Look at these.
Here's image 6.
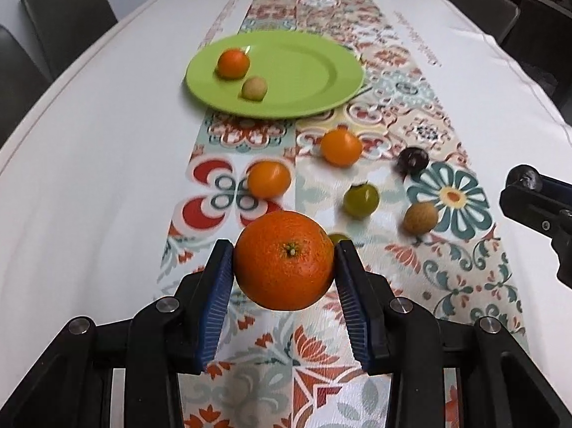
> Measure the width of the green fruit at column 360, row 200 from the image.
~2.7cm.
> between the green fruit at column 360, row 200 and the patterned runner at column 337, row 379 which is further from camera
The green fruit.
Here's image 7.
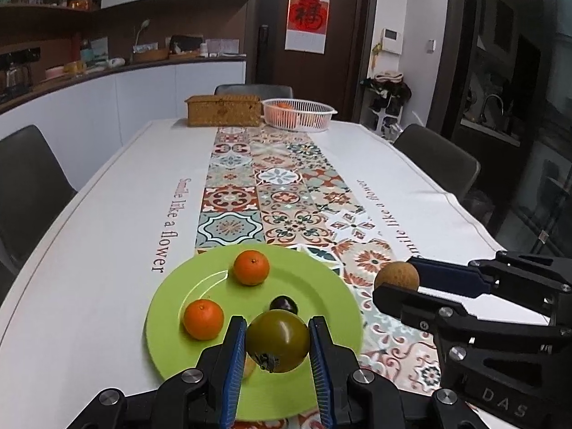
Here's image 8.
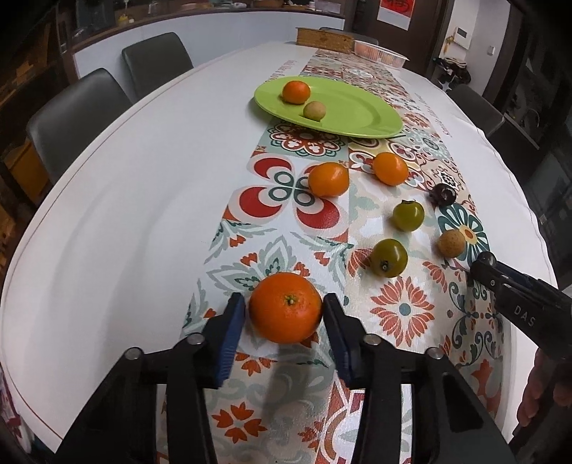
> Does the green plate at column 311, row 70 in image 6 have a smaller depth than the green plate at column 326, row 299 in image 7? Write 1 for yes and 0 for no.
0
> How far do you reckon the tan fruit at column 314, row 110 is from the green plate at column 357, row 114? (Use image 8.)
~8.9cm.
